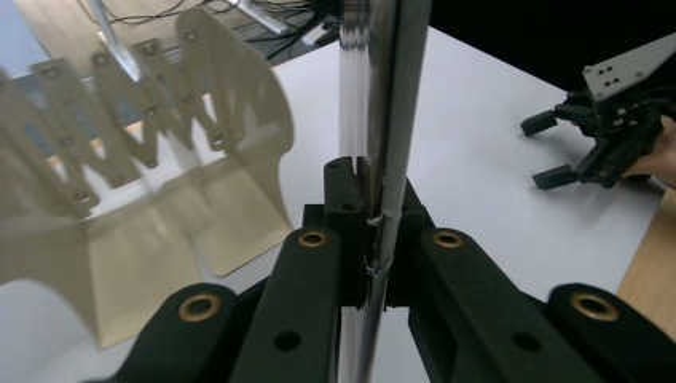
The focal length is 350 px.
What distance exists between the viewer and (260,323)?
0.054 metres

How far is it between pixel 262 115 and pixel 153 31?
2012 mm

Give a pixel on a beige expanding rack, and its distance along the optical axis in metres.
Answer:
[150,152], 0.340 metres

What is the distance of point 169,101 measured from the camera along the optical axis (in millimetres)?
320

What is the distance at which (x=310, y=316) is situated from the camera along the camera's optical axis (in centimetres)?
5.5

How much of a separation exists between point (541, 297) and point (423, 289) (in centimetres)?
30.7

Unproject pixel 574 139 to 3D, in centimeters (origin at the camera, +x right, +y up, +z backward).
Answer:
(32.3, 7.1, -46.9)

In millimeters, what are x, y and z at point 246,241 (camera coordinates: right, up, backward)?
(-90, -49, -338)

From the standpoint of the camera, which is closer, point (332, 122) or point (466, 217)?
point (466, 217)

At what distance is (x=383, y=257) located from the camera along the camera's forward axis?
77mm

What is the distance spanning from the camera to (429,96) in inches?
20.11

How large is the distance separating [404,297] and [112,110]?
0.307 m

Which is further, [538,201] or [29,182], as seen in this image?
[538,201]

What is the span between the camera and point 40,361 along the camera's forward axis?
0.264m

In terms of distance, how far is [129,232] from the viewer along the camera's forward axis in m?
0.336

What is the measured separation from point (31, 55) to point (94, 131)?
161.0 cm

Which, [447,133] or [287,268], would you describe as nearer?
[287,268]

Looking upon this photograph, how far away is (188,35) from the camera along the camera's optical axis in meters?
0.293
